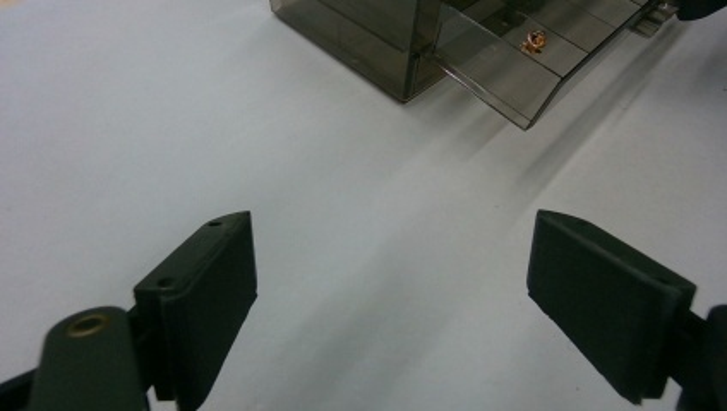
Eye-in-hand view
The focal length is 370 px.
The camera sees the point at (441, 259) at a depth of 0.178 m.
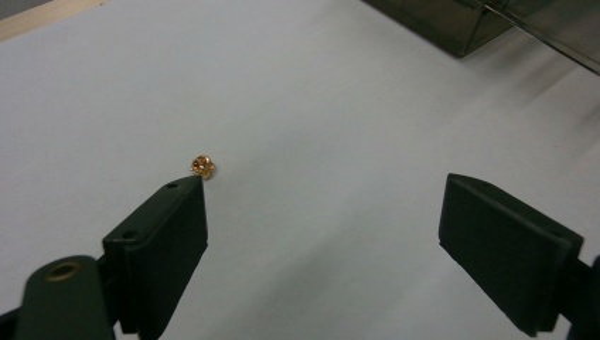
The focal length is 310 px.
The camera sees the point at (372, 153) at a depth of 0.183 m.
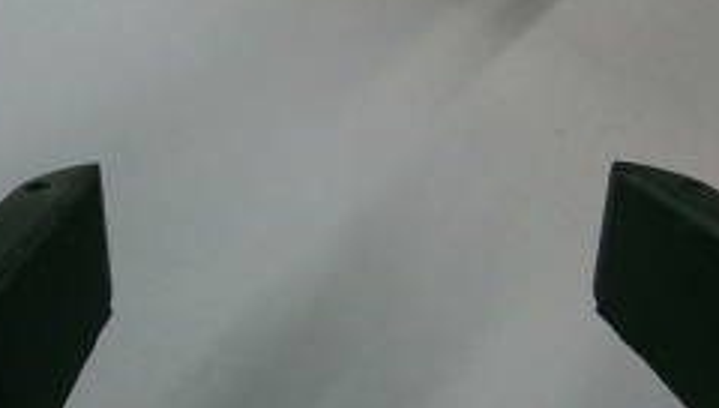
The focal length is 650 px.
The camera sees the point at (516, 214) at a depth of 0.181 m.
